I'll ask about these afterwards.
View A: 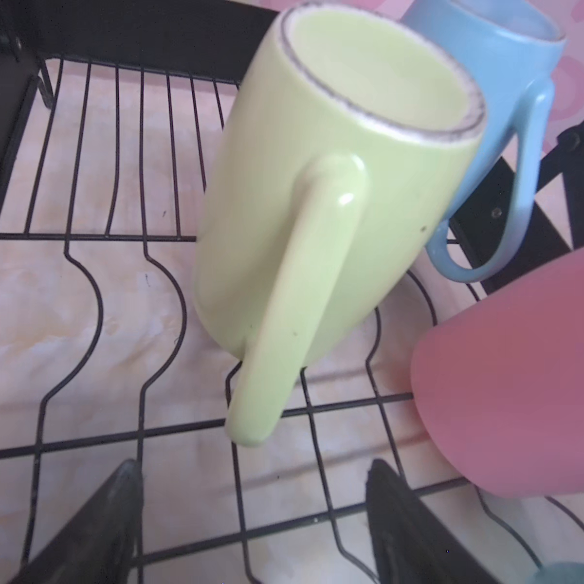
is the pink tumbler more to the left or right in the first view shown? right
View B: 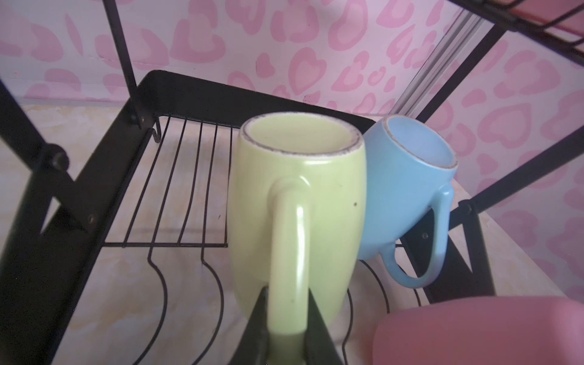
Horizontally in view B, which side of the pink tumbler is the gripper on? left
